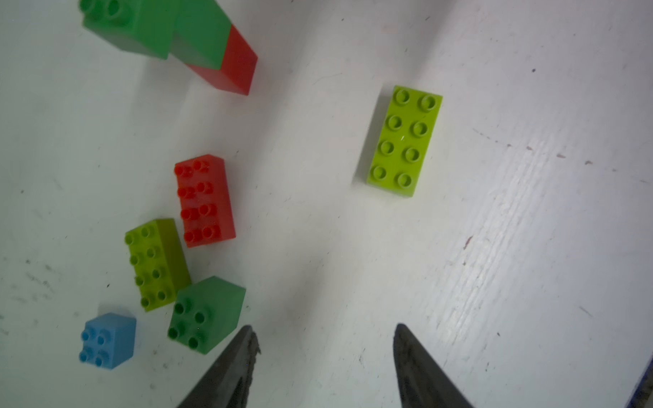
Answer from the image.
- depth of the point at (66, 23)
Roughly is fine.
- 24 cm
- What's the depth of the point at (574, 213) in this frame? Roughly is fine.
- 16 cm
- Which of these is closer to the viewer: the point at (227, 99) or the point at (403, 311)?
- the point at (403, 311)
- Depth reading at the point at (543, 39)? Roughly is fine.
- 16 cm
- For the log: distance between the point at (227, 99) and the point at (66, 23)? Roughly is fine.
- 20 cm
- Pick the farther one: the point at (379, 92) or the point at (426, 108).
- the point at (379, 92)
